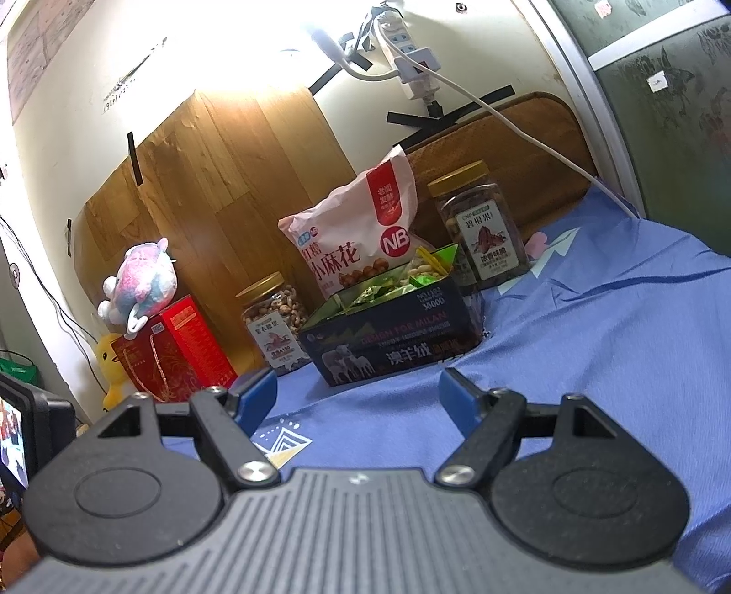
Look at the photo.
The image puts the spot at x=590, y=112 at a depth of 0.390 meters.
The image puts the spot at x=489, y=178 at a depth of 0.410 meters.
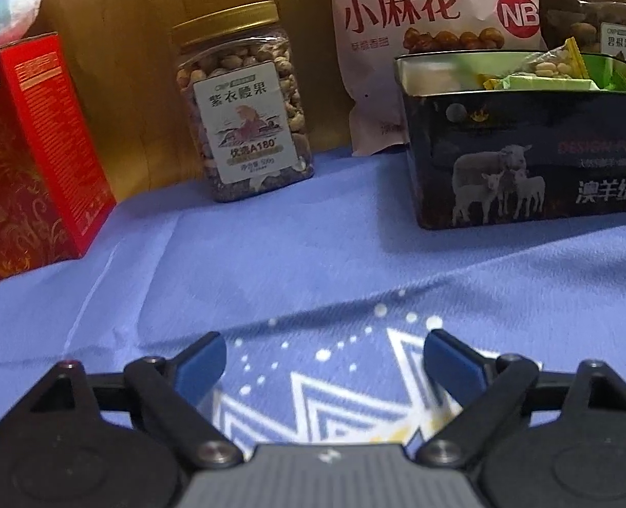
The image puts the spot at x=455, y=228 at a depth of 0.215 meters.
The image puts the spot at x=481, y=150 at a depth of 0.183 meters.
